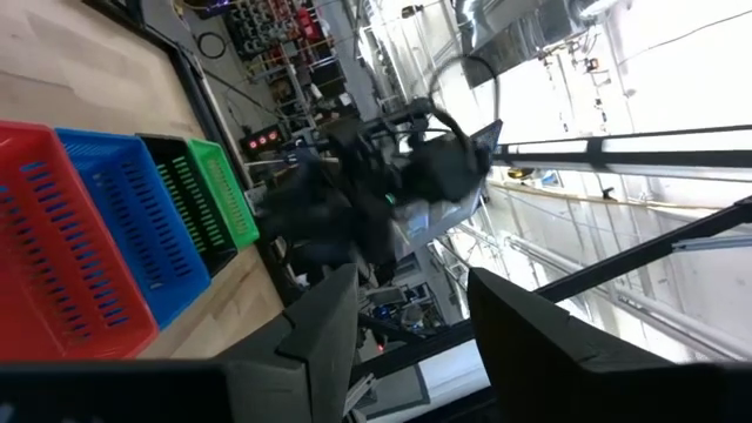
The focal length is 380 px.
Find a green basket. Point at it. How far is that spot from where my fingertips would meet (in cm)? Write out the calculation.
Where the fingertips would meet: pixel (414, 281), depth ≈ 11.0 cm
Green basket: pixel (249, 233), depth ≈ 63.2 cm
Ahead = object depth − fingertip depth = 63.2 − 11.0 = 52.2 cm
Right of the fingertips ≈ -22.5 cm
Down from the fingertips ≈ 1.1 cm
Distance = √(ahead² + right² + down²) = √(52.2² + (-22.5)² + 1.1²) = 56.9 cm
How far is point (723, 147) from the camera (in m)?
2.248
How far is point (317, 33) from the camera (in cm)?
424.2
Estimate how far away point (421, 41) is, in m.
4.501
